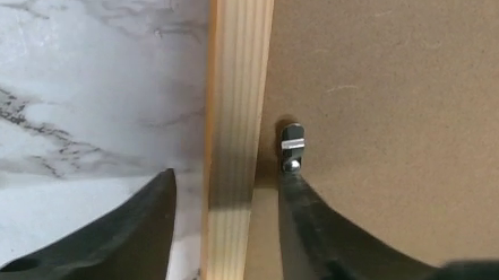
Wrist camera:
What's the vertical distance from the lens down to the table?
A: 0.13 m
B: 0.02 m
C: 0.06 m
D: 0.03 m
A
